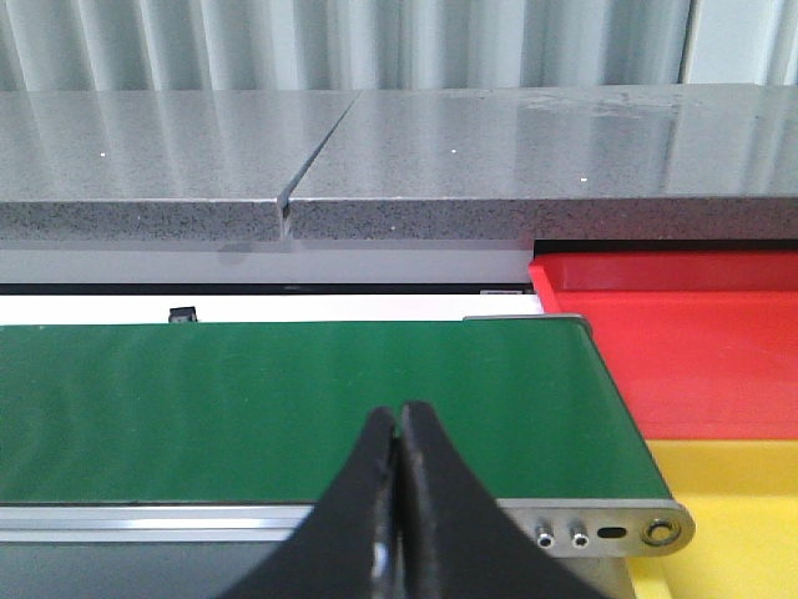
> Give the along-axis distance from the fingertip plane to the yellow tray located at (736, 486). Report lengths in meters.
0.179 metres
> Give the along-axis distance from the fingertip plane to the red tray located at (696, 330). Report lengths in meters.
0.354 metres
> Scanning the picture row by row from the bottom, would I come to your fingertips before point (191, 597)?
no
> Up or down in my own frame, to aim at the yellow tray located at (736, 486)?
down
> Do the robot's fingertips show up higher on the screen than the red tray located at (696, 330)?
no
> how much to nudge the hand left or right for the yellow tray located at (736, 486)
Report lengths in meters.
right: 0.180 metres
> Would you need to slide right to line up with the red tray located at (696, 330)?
yes
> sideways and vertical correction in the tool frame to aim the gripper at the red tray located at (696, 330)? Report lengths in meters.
right: 0.235 metres / down: 0.136 metres
